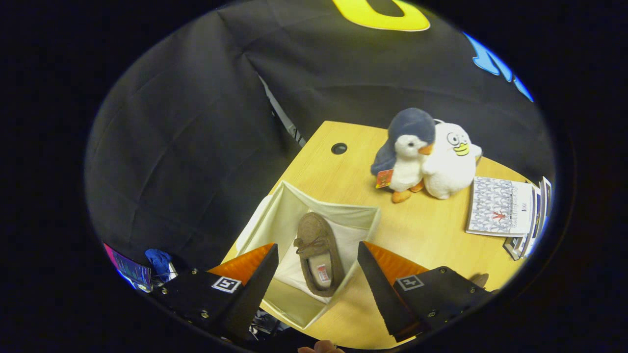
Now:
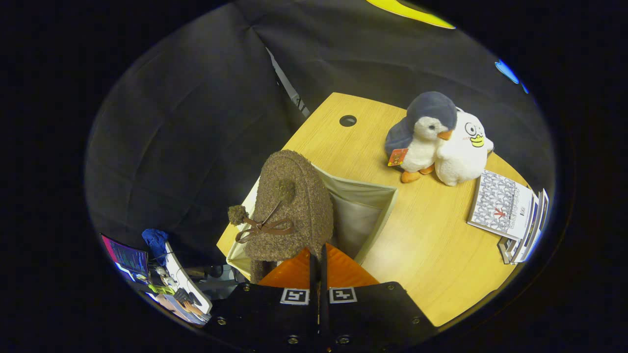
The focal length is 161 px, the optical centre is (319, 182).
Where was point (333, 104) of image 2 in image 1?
[325, 133]
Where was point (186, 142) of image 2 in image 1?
[188, 171]
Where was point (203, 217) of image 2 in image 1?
[206, 244]
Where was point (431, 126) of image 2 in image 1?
[410, 144]
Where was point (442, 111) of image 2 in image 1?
[419, 127]
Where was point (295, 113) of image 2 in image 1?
[291, 145]
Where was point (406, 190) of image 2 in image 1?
[398, 210]
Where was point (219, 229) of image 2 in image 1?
[221, 255]
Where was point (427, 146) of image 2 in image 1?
[411, 164]
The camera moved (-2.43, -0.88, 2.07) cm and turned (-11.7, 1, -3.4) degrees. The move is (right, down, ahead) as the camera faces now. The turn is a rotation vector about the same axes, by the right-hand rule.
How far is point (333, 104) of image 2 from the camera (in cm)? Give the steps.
Same point in image 1: (325, 133)
Lens distortion: too large to triangulate
Estimated depth ≈ 54.5 cm
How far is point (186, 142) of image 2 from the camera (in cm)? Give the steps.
Same point in image 1: (188, 171)
Lens distortion: too large to triangulate
Estimated depth ≈ 48.9 cm
